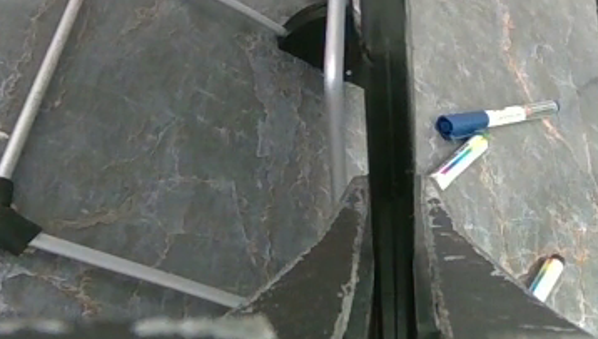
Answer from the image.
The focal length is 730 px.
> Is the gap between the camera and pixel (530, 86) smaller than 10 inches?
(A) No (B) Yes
A
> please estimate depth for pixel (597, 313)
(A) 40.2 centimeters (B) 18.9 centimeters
A
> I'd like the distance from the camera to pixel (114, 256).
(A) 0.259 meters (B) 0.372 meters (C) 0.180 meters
A
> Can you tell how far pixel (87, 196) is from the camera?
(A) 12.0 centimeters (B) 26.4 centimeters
B
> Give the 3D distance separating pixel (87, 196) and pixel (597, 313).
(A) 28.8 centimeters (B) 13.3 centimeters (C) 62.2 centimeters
A
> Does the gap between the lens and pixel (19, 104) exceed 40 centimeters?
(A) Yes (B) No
B
